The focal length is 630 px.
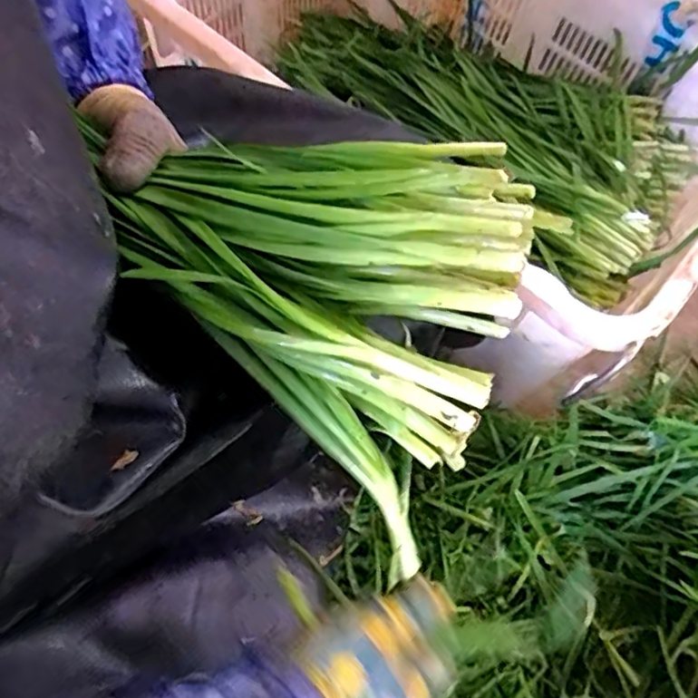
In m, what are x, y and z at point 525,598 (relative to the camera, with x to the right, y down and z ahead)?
(0.191, 0.271, 0.682)

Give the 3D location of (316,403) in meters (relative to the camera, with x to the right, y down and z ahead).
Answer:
(-0.017, 0.029, 0.330)

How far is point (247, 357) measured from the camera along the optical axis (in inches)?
13.34

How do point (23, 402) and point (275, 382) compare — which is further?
point (275, 382)

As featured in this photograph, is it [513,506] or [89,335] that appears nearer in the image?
[89,335]

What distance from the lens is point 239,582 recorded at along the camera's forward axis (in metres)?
0.427

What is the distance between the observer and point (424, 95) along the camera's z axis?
2.491 feet

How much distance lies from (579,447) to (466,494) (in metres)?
0.147

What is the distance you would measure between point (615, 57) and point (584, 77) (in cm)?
5.1

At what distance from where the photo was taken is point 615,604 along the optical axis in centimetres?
67.2

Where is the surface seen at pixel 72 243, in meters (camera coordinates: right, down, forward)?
(-0.104, -0.040, 0.236)

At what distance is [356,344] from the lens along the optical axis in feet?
0.933

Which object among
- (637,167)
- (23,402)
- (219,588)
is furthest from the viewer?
(637,167)

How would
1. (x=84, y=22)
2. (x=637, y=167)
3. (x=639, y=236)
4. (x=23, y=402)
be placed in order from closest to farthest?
(x=23, y=402), (x=84, y=22), (x=639, y=236), (x=637, y=167)

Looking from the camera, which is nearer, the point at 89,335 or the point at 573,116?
the point at 89,335

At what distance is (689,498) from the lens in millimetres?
657

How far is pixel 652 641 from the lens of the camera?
64.8 centimetres

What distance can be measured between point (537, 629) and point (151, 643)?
466 mm

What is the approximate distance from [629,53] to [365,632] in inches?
29.83

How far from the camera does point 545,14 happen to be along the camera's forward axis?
31.59 inches

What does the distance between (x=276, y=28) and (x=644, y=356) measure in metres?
0.696

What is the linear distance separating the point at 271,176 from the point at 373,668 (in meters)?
0.242

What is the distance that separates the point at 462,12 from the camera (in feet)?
2.887
